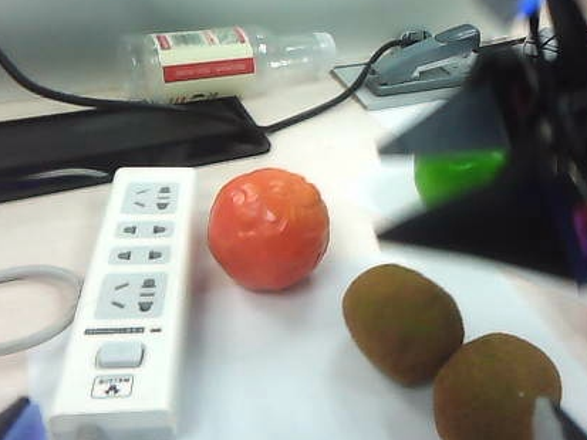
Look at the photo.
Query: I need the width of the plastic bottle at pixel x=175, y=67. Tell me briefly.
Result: That'd be about 6.1 cm.
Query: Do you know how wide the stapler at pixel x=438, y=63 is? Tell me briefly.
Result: The stapler at pixel x=438, y=63: about 5.0 cm.
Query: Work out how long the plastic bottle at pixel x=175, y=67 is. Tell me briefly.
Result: Best guess, 20.3 cm.
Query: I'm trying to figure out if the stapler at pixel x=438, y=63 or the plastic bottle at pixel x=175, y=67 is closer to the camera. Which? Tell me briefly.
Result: That would be the plastic bottle.
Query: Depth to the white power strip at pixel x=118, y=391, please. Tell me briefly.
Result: 30.0 cm.
